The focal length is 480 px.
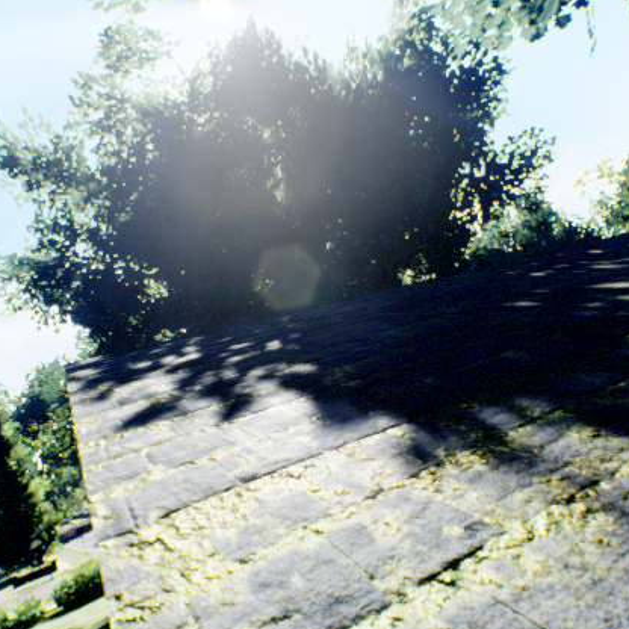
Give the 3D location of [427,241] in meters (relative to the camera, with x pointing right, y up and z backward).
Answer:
(6.22, 3.98, -27.34)

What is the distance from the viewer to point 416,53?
20550mm

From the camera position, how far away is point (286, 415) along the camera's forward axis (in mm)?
2117

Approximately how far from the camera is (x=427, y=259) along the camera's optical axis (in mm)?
27629

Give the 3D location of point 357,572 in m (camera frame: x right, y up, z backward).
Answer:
(0.09, -0.52, -0.95)

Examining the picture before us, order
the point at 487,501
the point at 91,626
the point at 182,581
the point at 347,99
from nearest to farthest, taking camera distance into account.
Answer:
the point at 182,581
the point at 487,501
the point at 91,626
the point at 347,99

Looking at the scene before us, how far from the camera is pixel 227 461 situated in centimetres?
168

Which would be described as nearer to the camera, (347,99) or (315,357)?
(315,357)

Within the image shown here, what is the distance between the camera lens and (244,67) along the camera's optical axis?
21868 millimetres

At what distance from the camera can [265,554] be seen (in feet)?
3.50

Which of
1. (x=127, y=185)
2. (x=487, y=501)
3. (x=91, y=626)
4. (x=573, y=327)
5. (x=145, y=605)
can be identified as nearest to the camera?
(x=145, y=605)

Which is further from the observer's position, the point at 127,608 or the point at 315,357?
the point at 315,357

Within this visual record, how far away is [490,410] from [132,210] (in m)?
22.9

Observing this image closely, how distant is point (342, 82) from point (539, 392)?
20.8 meters

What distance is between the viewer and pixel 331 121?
2193 centimetres

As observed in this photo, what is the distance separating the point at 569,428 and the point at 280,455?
92 centimetres

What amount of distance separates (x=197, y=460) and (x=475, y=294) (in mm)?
4210

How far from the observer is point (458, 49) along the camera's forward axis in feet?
32.9

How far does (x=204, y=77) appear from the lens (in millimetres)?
21789

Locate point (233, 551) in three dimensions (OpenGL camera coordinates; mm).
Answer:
(-192, -561, -1102)

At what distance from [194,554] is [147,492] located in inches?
19.6

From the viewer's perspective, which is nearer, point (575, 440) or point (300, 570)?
point (300, 570)

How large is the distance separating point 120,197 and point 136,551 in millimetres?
23536
